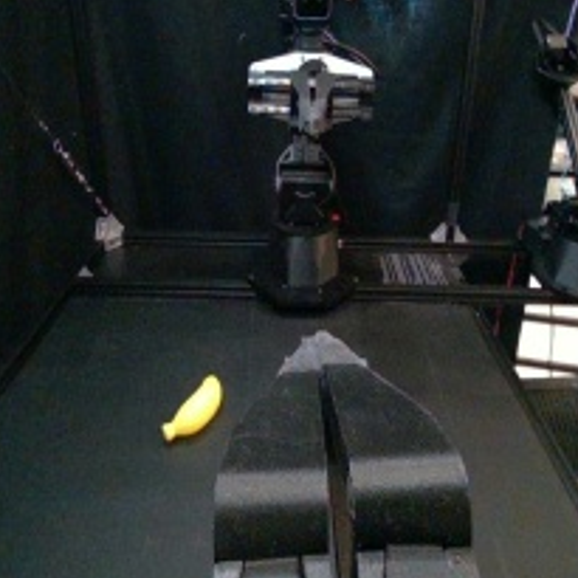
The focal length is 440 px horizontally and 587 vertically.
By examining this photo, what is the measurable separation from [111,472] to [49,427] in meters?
0.130

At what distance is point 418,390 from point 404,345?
0.297ft

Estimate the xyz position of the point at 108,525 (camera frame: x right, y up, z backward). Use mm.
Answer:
(-198, -195, -492)

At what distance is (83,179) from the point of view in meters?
0.961

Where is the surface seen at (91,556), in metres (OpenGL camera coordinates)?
(-0.205, -0.208, -0.464)

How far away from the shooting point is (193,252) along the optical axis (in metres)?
1.013

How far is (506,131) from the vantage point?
1.008 m

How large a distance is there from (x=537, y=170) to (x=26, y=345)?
1.083 metres

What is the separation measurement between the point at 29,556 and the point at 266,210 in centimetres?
74.1

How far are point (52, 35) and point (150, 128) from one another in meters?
0.241

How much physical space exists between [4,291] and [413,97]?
867 millimetres

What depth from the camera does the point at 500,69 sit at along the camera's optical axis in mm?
968

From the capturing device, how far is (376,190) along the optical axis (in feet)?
3.462

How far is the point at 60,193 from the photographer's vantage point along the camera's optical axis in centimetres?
90.6

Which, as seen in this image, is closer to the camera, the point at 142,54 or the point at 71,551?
the point at 71,551

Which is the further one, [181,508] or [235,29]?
[235,29]

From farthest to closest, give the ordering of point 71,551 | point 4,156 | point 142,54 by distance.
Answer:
point 142,54, point 4,156, point 71,551

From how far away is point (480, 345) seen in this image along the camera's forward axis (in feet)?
2.365

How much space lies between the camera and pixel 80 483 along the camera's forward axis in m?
0.536

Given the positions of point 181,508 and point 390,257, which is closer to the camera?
point 181,508

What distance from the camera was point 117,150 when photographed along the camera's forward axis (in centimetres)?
104.8

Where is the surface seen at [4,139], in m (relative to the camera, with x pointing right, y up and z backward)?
(-0.484, 0.190, -0.740)

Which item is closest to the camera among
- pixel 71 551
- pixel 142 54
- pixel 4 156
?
pixel 71 551
